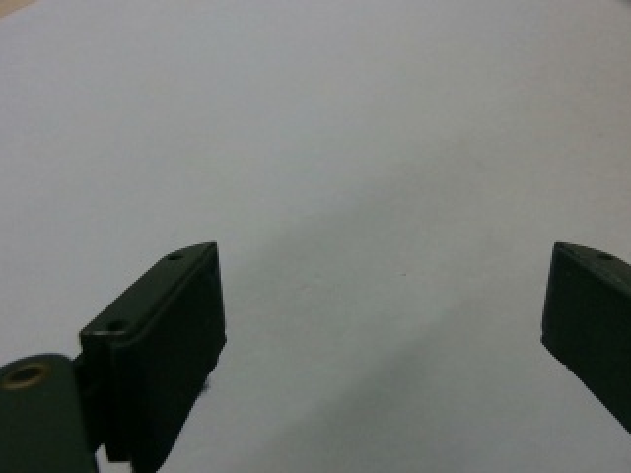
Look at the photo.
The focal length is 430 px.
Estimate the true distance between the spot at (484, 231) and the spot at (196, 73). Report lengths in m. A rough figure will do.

roughly 0.19m

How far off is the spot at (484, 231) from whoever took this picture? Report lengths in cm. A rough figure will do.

Looks like 16cm.

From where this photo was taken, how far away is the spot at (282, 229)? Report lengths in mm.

Somewhere near 186mm.

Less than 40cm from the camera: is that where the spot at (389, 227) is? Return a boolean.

true

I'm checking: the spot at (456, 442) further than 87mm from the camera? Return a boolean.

true

